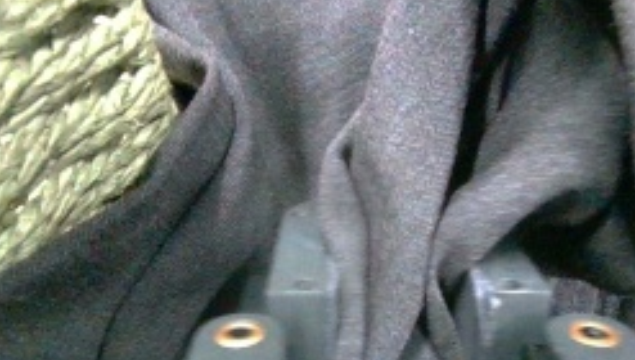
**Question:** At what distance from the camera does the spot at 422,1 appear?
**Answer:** Maybe 9 centimeters.

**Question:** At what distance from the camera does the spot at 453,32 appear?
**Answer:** Maybe 9 centimeters.

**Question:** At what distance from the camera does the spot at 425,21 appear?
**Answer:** Maybe 9 centimeters.

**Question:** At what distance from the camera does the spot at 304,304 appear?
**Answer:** Maybe 8 centimeters.

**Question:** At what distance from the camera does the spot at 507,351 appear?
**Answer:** Maybe 8 centimeters.

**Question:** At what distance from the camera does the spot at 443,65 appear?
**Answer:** Maybe 9 centimeters.

